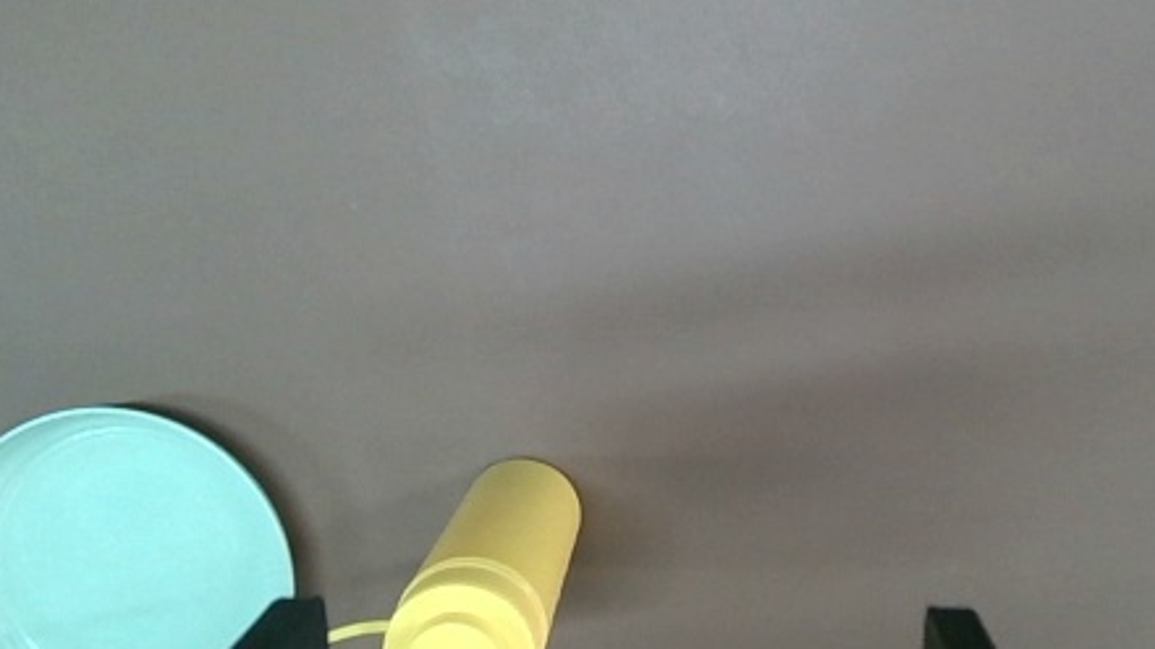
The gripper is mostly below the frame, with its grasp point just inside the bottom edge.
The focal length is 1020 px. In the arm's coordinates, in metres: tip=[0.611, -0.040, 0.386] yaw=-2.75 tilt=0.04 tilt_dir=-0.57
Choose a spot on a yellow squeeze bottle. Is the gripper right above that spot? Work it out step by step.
Yellow squeeze bottle: at (472, 618)
Spot straight below the gripper: (692, 308)
Gap right in the picture ≈ -0.086 m
Gap up in the picture ≈ -0.104 m
Picture right, in the arm's axes = (cos(yaw), sin(yaw)) = (cos(-2.75), sin(-2.75)) = (-0.924, -0.382)
Picture up, in the arm's axes = (-sin(yaw), cos(yaw)) = (0.382, -0.924)
Move = gap right × picture right + gap up × picture up = -0.086 × (-0.924, -0.382) + (-0.104) × (0.382, -0.924) = (0.040, 0.129) m
Goal = tip + move = (0.611, -0.040) + (0.040, 0.129) = (0.651, 0.089) m
Distance to move = √(0.040² + 0.129²) = 0.135 m
Lined up (within 0.02 m)? 0.135 ≥ 0.02, so no
